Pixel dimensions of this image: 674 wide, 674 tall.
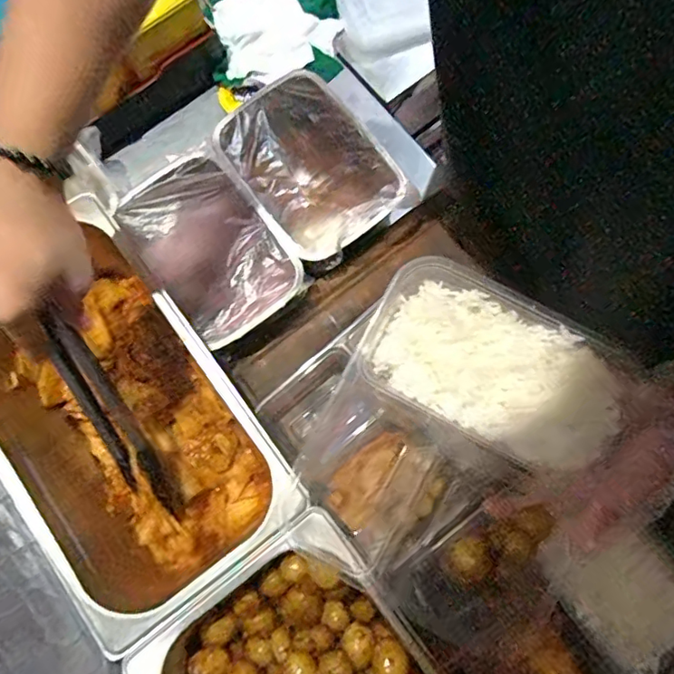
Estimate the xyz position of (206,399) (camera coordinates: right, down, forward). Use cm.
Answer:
(-12.3, 5.9, 49.8)

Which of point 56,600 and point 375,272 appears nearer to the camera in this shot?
point 56,600

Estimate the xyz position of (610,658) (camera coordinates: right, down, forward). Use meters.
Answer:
(0.219, 0.257, 0.424)

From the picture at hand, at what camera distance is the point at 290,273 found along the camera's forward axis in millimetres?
497

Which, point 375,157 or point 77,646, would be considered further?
point 375,157

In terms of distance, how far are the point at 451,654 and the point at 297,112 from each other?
515 millimetres

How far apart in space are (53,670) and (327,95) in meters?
0.522

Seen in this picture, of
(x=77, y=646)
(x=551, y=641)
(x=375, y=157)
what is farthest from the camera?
(x=375, y=157)

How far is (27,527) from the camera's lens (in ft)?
1.247

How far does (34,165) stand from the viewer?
290mm

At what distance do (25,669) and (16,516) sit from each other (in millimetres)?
116

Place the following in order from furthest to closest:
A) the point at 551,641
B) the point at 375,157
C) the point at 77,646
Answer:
the point at 375,157 → the point at 551,641 → the point at 77,646

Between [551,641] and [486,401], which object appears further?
[551,641]

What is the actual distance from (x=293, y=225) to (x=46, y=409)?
0.292m

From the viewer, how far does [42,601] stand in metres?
0.339

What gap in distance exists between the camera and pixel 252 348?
517 mm

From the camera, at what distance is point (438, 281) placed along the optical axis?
1.227 ft

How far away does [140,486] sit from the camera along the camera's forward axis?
0.415 m

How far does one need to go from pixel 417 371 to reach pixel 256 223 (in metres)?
0.238

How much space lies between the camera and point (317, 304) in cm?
52.4

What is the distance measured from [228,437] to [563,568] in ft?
1.055

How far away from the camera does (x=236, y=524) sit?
0.496 meters

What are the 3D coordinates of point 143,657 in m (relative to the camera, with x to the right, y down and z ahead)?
(-0.131, 0.217, 0.358)
